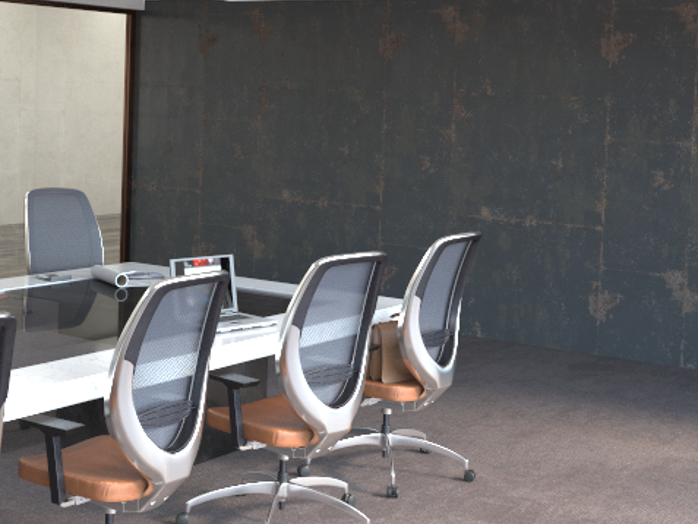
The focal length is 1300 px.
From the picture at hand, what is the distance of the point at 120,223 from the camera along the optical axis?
1145 cm

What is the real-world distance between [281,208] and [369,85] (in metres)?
1.30

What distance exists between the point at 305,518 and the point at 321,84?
5.42m

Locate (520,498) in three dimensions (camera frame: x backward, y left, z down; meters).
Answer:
(-5.90, -0.76, 1.04)

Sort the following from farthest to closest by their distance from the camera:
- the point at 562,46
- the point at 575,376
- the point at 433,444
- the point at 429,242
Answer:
the point at 429,242 > the point at 562,46 > the point at 575,376 > the point at 433,444

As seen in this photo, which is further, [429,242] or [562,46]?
[429,242]

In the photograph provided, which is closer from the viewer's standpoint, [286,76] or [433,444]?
[433,444]

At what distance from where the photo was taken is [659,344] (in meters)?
9.02

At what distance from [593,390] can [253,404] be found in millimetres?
3265

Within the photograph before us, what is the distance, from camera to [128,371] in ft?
13.8

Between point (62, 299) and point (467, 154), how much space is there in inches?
169

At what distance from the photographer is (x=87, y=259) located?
7430 mm

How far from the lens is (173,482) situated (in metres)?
4.40

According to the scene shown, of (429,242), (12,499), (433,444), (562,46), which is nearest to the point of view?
(12,499)

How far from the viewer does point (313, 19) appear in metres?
10.3

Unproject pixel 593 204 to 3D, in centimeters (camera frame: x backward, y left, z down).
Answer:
(-918, -171, -41)

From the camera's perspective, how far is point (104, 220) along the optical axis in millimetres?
11270

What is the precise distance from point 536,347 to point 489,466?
3144 mm

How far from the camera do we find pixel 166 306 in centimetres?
431

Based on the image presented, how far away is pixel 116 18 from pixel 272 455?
587cm

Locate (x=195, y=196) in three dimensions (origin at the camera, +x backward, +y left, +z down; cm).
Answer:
(-1109, 132, -56)

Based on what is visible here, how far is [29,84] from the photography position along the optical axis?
10.3 metres

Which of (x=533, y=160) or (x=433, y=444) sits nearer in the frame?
(x=433, y=444)
